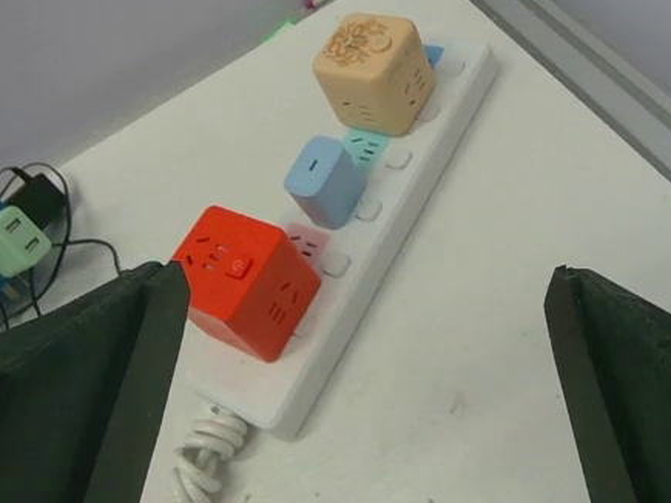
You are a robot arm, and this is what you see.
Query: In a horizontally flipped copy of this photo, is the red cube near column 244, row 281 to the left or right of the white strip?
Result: Right.
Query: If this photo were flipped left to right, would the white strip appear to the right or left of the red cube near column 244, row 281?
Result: Left.
